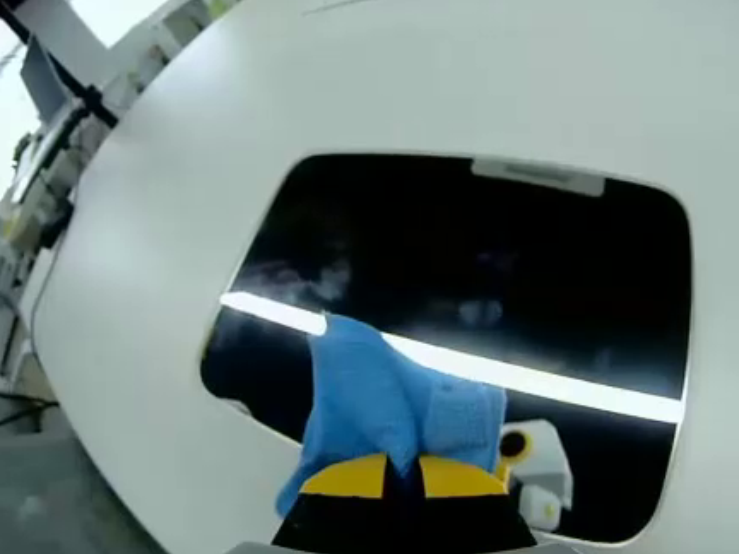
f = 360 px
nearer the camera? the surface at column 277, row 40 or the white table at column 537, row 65 The white table at column 537, row 65
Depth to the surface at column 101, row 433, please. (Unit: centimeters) 20.1 centimeters
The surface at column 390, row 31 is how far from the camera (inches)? 11.4 inches
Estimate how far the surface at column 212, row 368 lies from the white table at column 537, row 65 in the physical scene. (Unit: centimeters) 28.2 centimeters
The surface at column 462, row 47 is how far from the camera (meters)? 0.239 meters
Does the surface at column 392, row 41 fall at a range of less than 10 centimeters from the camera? No
